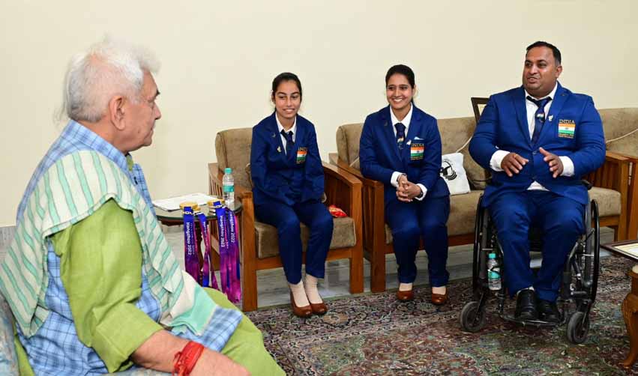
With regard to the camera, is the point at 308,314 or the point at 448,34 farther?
the point at 448,34

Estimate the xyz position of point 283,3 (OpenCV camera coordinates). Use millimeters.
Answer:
(-242, -1241, 4461)

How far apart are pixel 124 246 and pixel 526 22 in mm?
4372

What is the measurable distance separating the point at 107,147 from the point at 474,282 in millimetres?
2050

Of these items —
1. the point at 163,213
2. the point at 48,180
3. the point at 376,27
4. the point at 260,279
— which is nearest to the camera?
the point at 48,180

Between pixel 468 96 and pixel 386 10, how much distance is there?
36.1 inches

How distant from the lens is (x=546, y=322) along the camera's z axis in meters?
2.90

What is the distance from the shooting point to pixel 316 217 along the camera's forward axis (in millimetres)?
3354

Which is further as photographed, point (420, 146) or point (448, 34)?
point (448, 34)

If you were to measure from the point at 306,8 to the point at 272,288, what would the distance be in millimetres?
1966

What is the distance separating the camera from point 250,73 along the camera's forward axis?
4.50 metres

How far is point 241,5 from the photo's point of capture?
4387mm

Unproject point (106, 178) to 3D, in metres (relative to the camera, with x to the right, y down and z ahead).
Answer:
(-0.46, -0.02, 1.42)

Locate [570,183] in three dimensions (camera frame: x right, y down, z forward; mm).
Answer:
(1213, -20, 3209)

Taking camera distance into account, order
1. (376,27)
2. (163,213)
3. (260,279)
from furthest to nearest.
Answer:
(376,27), (260,279), (163,213)

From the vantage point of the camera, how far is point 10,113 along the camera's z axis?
4.16 m

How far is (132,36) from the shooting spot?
13.8ft

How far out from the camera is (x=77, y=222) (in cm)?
136

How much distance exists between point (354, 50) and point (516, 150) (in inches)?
66.6

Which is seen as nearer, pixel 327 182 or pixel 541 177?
pixel 541 177

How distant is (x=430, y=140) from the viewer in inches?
143

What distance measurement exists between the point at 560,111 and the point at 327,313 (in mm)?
1537

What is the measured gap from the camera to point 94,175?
142 centimetres
